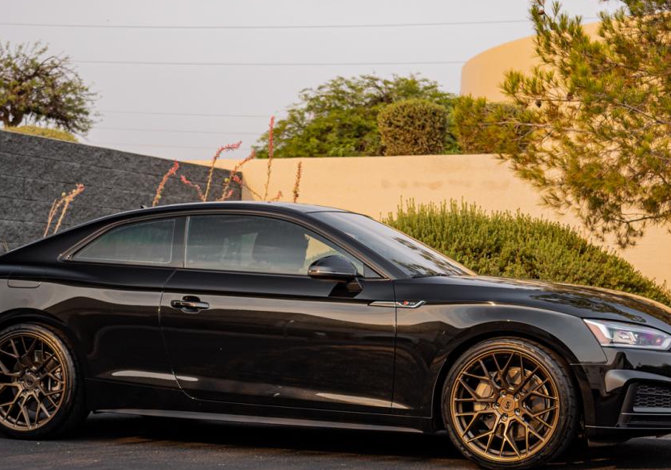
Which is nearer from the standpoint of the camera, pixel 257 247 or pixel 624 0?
pixel 257 247

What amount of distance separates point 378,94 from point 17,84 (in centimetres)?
1459

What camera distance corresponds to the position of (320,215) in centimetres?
738

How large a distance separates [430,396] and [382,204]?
1229 cm

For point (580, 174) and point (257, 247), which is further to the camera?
point (580, 174)

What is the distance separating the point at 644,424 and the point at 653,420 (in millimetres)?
59

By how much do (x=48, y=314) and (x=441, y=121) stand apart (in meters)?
20.2

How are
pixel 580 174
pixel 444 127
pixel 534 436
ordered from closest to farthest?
pixel 534 436, pixel 580 174, pixel 444 127

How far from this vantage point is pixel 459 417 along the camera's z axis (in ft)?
21.4

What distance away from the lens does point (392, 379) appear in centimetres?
665

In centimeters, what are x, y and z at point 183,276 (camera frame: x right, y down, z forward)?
(-99, 27, 727)

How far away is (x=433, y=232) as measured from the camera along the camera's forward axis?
11682mm

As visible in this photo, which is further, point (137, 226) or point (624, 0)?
point (624, 0)

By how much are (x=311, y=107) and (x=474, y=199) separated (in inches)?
1096

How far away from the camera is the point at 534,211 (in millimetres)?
17627

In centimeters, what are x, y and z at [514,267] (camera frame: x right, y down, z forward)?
(182, 33, 1137)

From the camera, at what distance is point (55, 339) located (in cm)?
748

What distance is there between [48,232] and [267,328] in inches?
274

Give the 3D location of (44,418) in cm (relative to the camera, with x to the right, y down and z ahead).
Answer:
(-196, 123, 749)

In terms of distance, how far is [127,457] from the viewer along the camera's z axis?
6.91 metres

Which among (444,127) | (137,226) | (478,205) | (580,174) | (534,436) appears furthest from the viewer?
(444,127)

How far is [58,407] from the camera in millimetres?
7430

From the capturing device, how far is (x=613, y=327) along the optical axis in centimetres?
642
